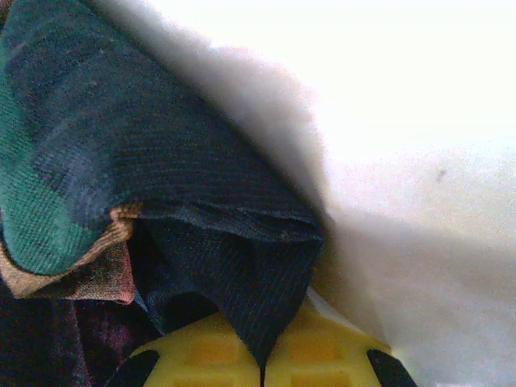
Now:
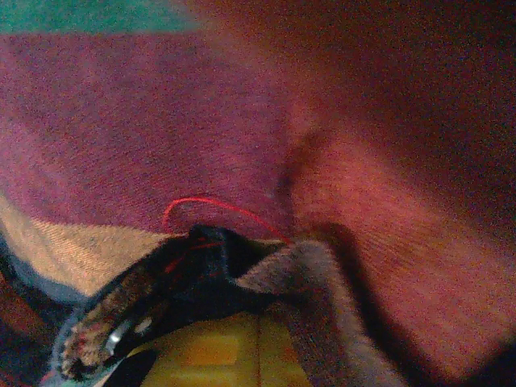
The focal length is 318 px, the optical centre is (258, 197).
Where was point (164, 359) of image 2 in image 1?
on the gripper
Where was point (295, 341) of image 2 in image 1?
on the gripper
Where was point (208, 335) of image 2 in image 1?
on the gripper
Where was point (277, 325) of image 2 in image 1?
on the gripper
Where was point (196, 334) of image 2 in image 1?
on the gripper
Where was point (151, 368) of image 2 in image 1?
on the gripper
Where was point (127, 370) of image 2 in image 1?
on the gripper
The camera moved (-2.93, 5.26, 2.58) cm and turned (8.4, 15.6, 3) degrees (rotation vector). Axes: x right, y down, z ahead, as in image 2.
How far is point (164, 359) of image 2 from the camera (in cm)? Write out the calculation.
In image 1: it moves with the camera, so can't triangulate
Depth by eye ≈ 6.1 cm
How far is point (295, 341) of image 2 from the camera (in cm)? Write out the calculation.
In image 1: it moves with the camera, so can't triangulate
Depth by eye ≈ 7.1 cm
